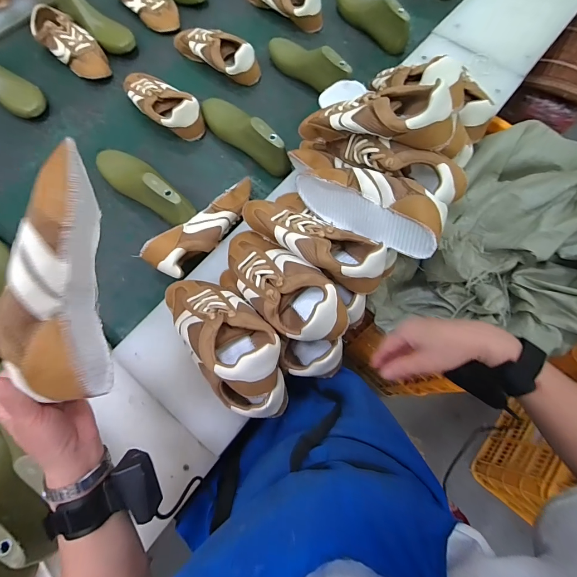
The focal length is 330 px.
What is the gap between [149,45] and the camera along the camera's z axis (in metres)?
0.851

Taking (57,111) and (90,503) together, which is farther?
(57,111)

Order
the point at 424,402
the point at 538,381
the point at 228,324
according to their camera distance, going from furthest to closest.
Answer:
the point at 424,402 > the point at 228,324 > the point at 538,381

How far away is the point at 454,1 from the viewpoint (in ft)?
2.969

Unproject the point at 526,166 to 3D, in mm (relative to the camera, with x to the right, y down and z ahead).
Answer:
(538, -275, 737)

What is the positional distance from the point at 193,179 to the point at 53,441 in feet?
1.849

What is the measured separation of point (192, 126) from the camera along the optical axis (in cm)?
71.6

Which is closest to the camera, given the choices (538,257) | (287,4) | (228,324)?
(228,324)

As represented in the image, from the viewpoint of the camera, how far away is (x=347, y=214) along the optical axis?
53.0 centimetres

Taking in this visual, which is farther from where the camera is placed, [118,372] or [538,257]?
[538,257]

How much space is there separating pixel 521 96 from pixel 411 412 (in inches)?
44.42

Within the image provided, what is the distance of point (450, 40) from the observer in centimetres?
78.6

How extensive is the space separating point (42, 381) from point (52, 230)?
126 mm

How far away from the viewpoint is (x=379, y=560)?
20.5 cm

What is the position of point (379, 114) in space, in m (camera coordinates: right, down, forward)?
(0.125, -0.240, 0.448)

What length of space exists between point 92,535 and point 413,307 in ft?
2.068

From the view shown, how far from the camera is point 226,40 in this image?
0.757 meters

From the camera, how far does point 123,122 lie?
76.6cm

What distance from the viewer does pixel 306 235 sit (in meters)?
0.480

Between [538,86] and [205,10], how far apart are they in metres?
1.009

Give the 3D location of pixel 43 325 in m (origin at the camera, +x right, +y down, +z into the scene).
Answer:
(-0.203, 0.031, 0.270)

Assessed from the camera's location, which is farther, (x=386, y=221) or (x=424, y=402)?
(x=424, y=402)
